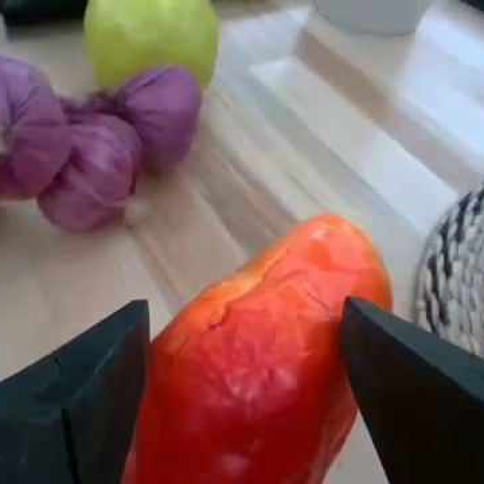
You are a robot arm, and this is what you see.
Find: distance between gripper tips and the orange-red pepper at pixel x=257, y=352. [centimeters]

around 1.1 centimeters

